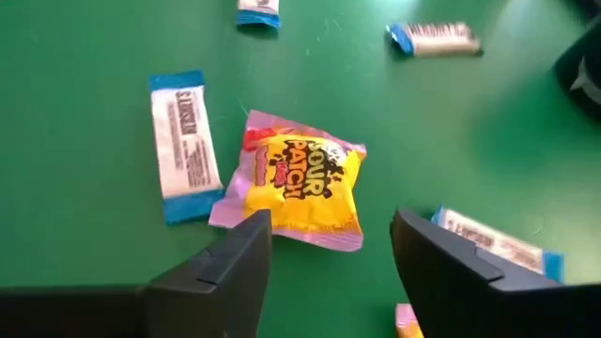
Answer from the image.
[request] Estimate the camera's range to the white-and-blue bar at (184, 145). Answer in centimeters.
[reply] Approximately 17.1 cm.
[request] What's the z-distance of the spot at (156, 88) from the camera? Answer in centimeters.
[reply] Estimated at 18.5 cm.
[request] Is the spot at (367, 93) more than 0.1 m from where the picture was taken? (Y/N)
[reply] Y.
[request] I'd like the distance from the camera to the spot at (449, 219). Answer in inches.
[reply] About 7.3 in from the camera.
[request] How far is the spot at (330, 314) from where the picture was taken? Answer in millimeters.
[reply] It's roughly 156 mm from the lens.
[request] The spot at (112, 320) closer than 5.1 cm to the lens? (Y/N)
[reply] Y.
